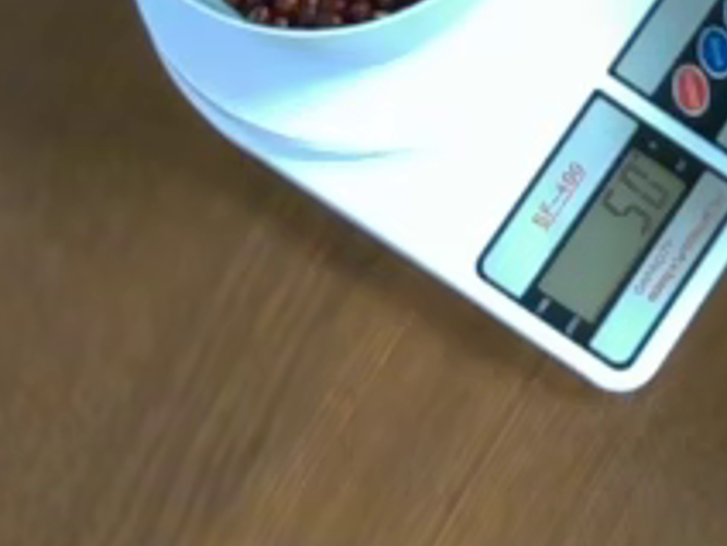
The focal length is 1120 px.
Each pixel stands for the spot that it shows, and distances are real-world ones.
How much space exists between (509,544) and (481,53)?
14.8cm

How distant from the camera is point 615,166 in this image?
333 mm

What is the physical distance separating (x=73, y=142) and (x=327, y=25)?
0.112 m

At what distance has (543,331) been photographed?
12.92 inches

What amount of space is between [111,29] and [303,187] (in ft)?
0.293

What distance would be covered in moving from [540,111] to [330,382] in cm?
10.7

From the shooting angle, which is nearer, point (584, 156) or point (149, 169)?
point (584, 156)

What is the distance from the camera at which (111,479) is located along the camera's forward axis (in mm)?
370

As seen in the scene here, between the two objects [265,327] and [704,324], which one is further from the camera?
[265,327]

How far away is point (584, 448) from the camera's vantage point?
1.104 ft

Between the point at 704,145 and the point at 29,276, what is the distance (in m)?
0.223

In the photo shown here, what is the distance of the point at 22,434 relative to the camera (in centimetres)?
38.1

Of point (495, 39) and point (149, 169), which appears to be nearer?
point (495, 39)

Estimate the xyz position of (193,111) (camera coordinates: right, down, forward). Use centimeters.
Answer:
(-5.4, -5.3, 39.1)

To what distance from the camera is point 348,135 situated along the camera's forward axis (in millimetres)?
336

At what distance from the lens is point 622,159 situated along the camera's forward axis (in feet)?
1.091

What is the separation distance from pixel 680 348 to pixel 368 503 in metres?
0.108

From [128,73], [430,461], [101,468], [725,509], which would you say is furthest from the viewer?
[128,73]

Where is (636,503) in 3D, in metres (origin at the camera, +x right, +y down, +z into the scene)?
(0.083, 0.070, 0.329)

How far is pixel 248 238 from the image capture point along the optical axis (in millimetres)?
377

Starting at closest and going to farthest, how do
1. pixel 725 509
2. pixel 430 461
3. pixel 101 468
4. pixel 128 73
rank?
pixel 725 509, pixel 430 461, pixel 101 468, pixel 128 73

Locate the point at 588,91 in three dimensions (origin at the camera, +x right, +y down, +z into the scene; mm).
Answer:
(69, -55, 337)

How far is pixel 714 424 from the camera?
0.328 metres
